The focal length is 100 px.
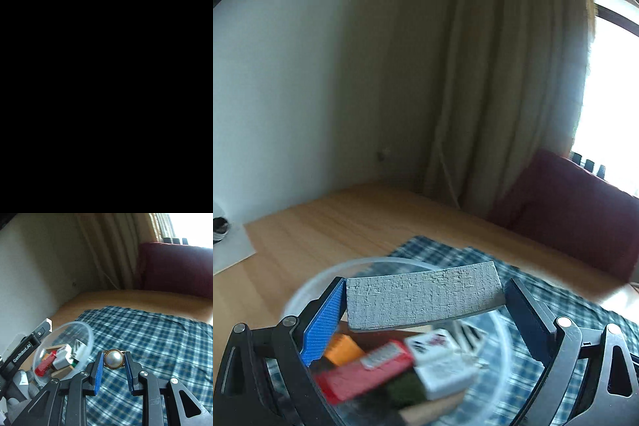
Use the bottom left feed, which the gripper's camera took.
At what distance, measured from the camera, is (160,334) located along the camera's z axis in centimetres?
22.1

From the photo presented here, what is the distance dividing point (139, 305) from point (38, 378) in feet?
1.312

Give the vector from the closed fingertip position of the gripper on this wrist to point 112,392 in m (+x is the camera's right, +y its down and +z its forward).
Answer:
(-0.004, 0.087, 0.026)

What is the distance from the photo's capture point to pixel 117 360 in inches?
3.93

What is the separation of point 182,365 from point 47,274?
749 mm

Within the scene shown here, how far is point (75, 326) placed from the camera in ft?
1.102

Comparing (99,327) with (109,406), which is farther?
(99,327)

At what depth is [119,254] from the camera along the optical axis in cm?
54.0

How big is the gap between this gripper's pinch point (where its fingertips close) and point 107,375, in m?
0.090

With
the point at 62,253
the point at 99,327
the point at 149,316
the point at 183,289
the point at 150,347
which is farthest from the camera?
the point at 62,253

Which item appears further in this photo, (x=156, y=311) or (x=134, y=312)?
(x=134, y=312)

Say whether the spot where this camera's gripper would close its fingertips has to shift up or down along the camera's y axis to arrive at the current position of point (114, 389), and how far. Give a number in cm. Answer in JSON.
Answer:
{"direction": "down", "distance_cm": 8.2}

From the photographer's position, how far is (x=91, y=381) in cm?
6.5

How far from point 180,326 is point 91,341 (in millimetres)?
230

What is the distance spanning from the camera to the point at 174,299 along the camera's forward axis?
318 millimetres

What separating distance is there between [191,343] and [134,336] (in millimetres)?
147

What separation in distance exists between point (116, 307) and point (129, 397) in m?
0.308

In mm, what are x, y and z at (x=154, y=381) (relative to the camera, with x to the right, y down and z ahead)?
(34, 44, 56)

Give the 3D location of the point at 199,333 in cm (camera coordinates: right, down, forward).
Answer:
(23.4, 2.8, 17.0)

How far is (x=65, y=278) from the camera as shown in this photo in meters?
0.614

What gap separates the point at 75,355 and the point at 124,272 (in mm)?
596

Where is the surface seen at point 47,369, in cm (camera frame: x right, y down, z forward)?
(-16.3, 13.0, 21.5)

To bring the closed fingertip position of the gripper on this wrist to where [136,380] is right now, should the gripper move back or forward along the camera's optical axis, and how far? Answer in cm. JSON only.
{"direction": "back", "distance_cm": 6.3}

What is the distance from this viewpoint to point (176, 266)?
1.079ft

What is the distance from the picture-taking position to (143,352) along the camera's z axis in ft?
0.654

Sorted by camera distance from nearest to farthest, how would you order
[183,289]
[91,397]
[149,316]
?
[91,397]
[149,316]
[183,289]
